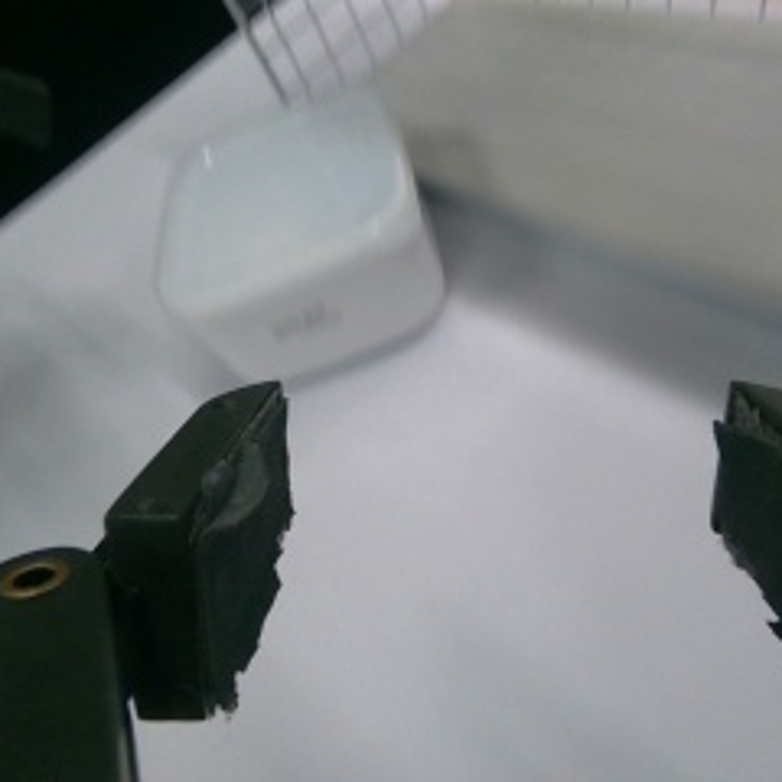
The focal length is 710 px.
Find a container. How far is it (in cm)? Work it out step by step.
Location: (298, 259)
Edges: (157, 292), (418, 200)
Apparent size = √((418 − 157)² + (292 − 200)²) = 277 px
Actual size ≈ 11.0 cm
Distance from the camera = focal length × actual size / apparent size = 710 × 11.0 / 277 = 28.2 cm
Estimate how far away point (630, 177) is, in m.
0.306
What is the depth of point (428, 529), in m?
0.256
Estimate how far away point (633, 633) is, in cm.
21.3
